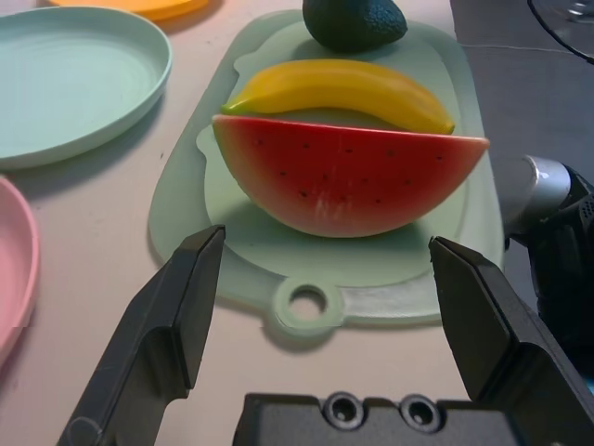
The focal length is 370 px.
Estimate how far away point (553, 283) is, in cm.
43.3
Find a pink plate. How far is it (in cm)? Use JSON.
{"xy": [19, 237], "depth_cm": 20.1}
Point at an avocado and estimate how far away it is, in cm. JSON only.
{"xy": [343, 25], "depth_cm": 30.8}
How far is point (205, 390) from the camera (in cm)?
17.0
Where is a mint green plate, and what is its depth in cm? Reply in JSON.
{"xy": [85, 70], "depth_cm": 30.9}
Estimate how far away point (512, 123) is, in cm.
137.7
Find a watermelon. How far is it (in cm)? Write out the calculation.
Location: (329, 180)
Opposite edges: (230, 171), (452, 191)
Size in pixels = √((452 − 230)² + (191 − 171)²) = 223 px
Actual size ≈ 10.8 cm
Distance from the camera = focal length × actual size / size in pixels = 370 × 10.8 / 223 = 17.9 cm
